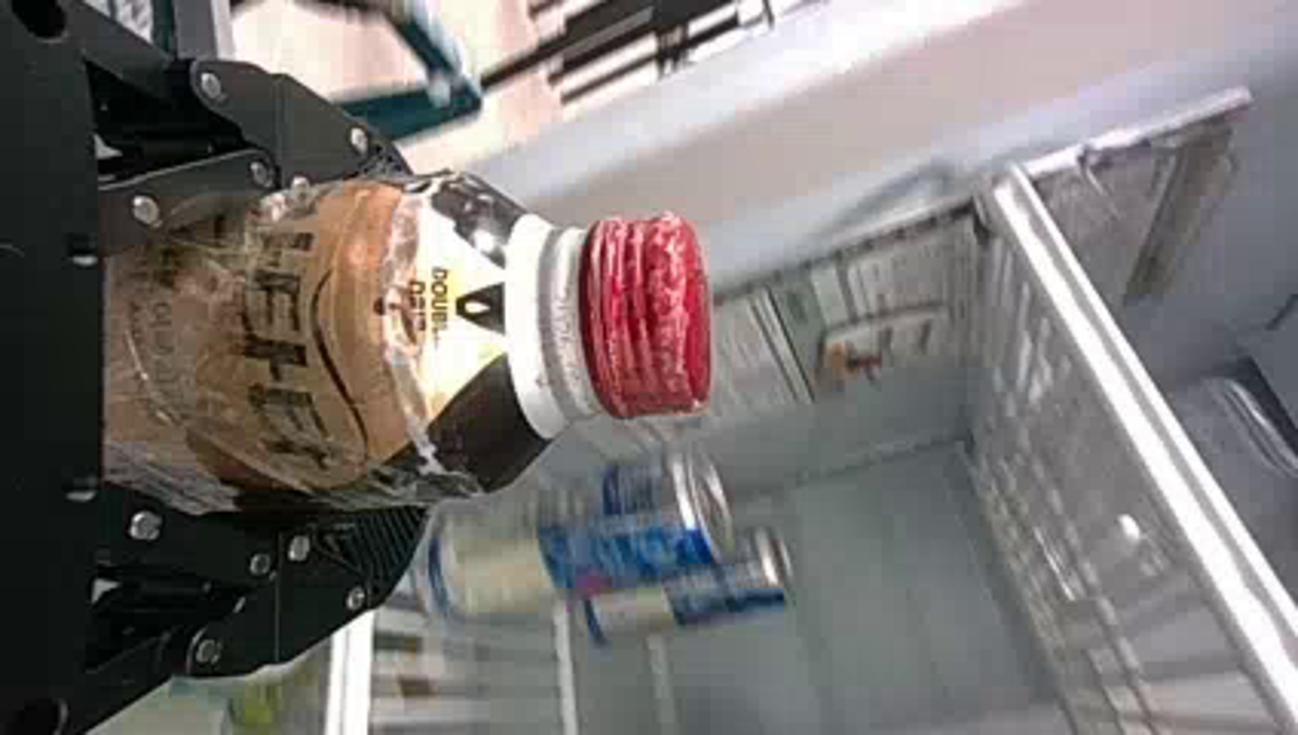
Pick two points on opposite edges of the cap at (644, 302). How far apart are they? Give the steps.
Actual size ≈ 3.4 cm
Endpoints: (644, 222), (644, 414)
Size in pixels = 414 - 222 = 192 px
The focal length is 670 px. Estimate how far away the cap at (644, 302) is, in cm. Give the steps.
Distance = focal length · actual size / size in pixels = 670 · 3.4 / 192 = 11.9 cm
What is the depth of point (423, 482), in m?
0.12
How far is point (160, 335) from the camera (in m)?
0.12
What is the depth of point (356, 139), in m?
0.15
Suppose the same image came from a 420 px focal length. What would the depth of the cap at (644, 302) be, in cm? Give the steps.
Distance = focal length · actual size / size in pixels = 420 · 3.4 / 192 = 7.4 cm
